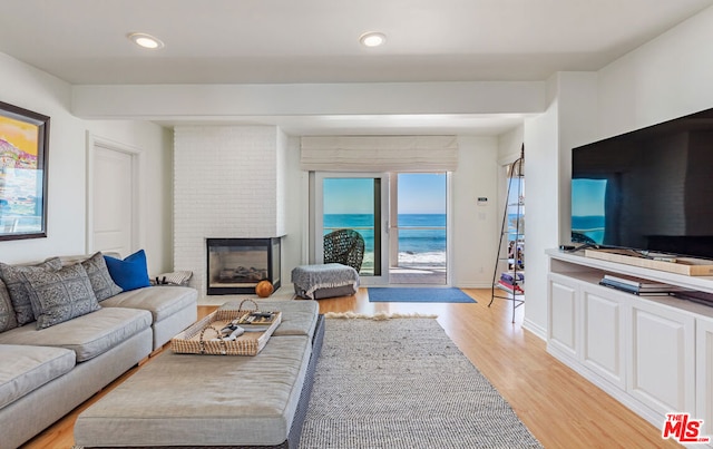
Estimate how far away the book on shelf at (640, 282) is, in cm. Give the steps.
Endpoints: (604, 275), (668, 288)
Physical span ≈ 37.8 cm
Span in the image = √((668 - 604)² + (288 - 275)²) = 65 px
Focal length ≈ 360 px
Distance = focal length · physical span / span in the image = 360 · 37.8 / 65 = 209.4 cm
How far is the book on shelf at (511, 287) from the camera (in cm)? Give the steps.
Endpoints: (496, 283), (524, 291)
Physical span ≈ 34.7 cm
Span in the image = √((524 - 496)² + (291 - 283)²) = 29 px
Distance = focal length · physical span / span in the image = 360 · 34.7 / 29 = 430.8 cm
